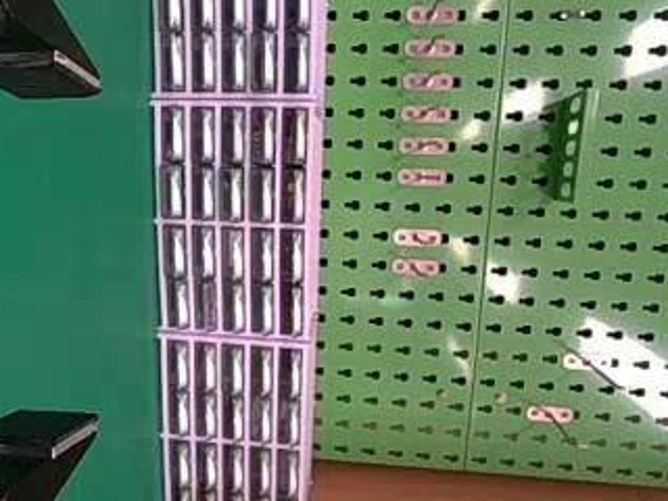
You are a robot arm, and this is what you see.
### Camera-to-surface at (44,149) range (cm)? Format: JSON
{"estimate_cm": 40.6}

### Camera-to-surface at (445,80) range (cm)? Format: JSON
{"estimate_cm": 72.1}

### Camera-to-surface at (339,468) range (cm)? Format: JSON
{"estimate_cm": 84.2}

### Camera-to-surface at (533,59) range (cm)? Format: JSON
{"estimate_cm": 70.9}

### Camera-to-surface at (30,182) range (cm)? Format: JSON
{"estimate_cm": 38.8}

